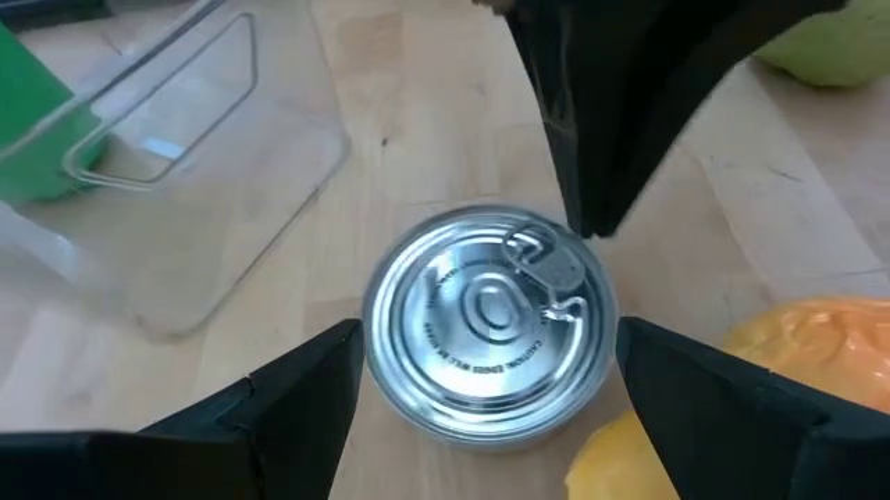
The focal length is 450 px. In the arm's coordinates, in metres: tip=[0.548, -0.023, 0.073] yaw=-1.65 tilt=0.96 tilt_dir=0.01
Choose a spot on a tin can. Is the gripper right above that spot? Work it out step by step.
Tin can: pixel (490, 324)
Spot straight below the gripper: (496, 379)
Error right in the picture ≈ -0.001 m
Error up in the picture ≈ 0.017 m
Picture right, in the arm's axes = (cos(yaw), sin(yaw)) = (cos(-1.65), sin(-1.65)) = (-0.079, -0.997)
Picture up, in the arm's axes = (-sin(yaw), cos(yaw)) = (0.997, -0.079)
Move = error right × picture right + error up × picture up = -0.001 × (-0.079, -0.997) + 0.017 × (0.997, -0.079) = (0.017, 0.000) m
Goal = tip + move = (0.548, -0.023) + (0.017, 0.000) = (0.565, -0.023) m
Length of the move = √(0.017² + 0.000²) = 0.017 m
Lined up (within 0.02 m)? 0.017 < 0.02, so yes
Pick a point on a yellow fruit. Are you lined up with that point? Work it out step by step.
Yellow fruit: pixel (793, 363)
Spot straight below the gripper: (496, 379)
Error right in the picture ≈ 0.077 m
Error up in the picture ≈ -0.005 m, after correcting for the viewing angle (in raw pixels, the point is above the landing spot)
Picture right, in the arm's axes = (cos(yaw), sin(yaw)) = (cos(-1.65), sin(-1.65)) = (-0.079, -0.997)
Picture up, in the arm's axes = (-sin(yaw), cos(yaw)) = (0.997, -0.079)
Move = error right × picture right + error up × picture up = 0.077 × (-0.079, -0.997) + (-0.005) × (0.997, -0.079) = (-0.011, -0.076) m
Goal = tip + move = (0.548, -0.023) + (-0.011, -0.076) = (0.537, -0.099) m
Length of the move = √((-0.011)² + (-0.076)²) = 0.077 m
Lined up (within 0.02 m)? 0.077 ≥ 0.02, so no
